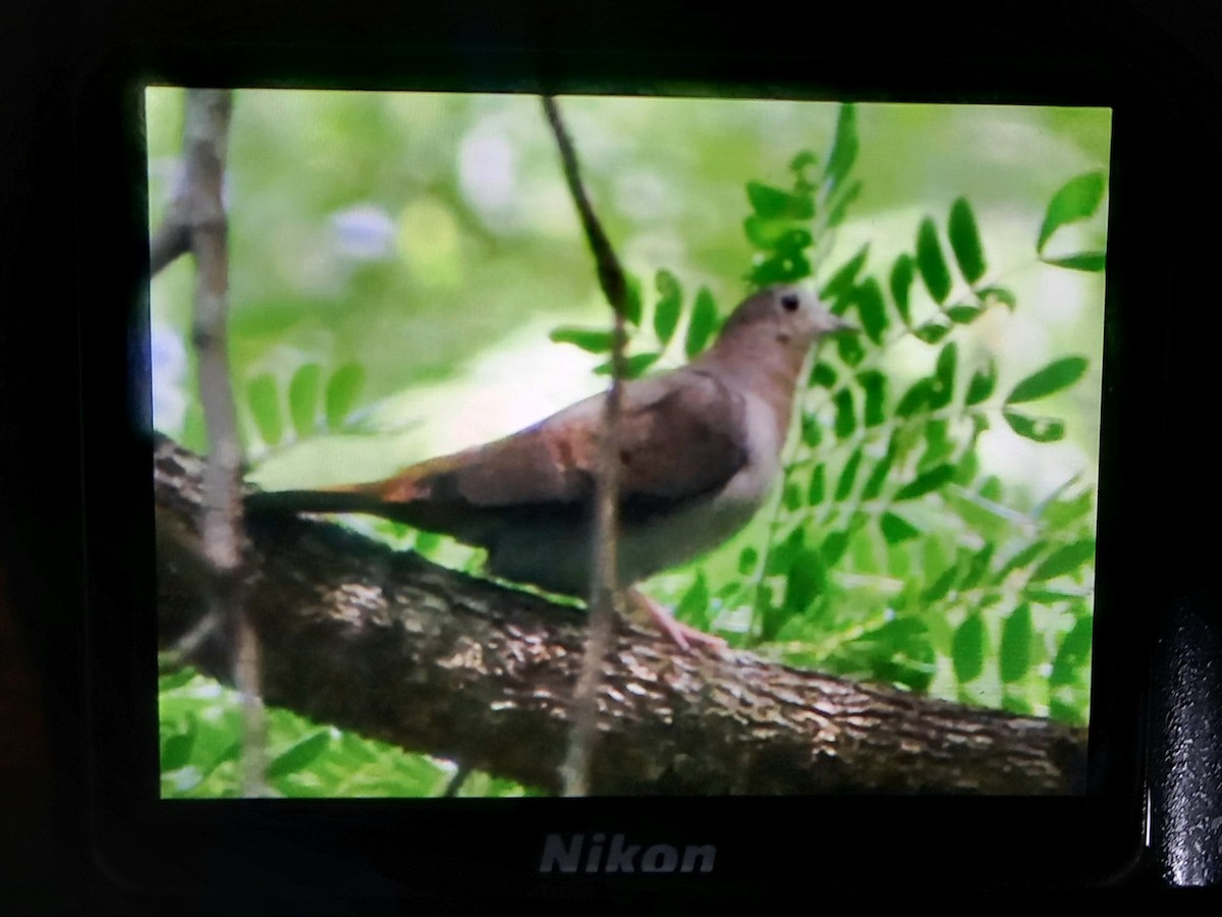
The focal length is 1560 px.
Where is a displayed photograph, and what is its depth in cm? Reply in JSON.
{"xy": [619, 445], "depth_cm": 10.0}
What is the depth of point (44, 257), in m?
0.097
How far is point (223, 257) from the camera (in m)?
0.097
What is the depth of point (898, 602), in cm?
10.1
